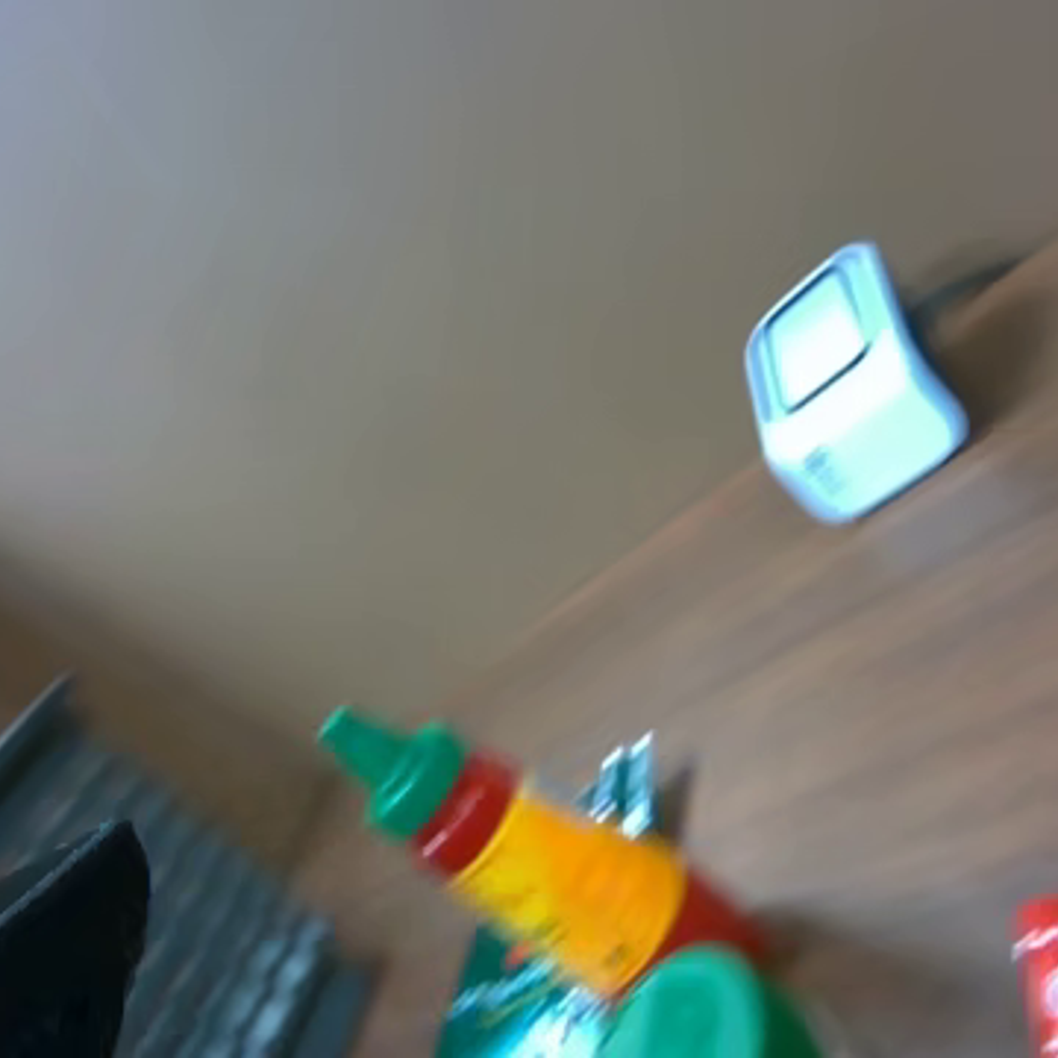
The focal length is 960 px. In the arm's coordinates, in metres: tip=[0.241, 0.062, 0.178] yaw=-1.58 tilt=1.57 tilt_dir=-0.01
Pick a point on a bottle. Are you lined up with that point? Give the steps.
Bottle: pixel (515, 853)
Where the gripper would land if lowered vertically: below the image
Offset right in the image ≈ -0.143 m
Offset up in the image ≈ 0.175 m
Image right, in the arm's axes = (cos(yaw), sin(yaw)) = (cos(-1.58), sin(-1.58)) = (-0.009, -1.000)
Image up, in the arm's axes = (-sin(yaw), cos(yaw)) = (1.000, -0.009)
Move = offset right × image right + offset up × image up = -0.143 × (-0.009, -1.000) + 0.175 × (1.000, -0.009) = (0.176, 0.141) m
Target = tip + move = (0.241, 0.062) + (0.176, 0.141) = (0.417, 0.203) m
Length of the move = √(0.176² + 0.141²) = 0.226 m
Lined up (within 0.02 m)? 0.226 ≥ 0.02, so no
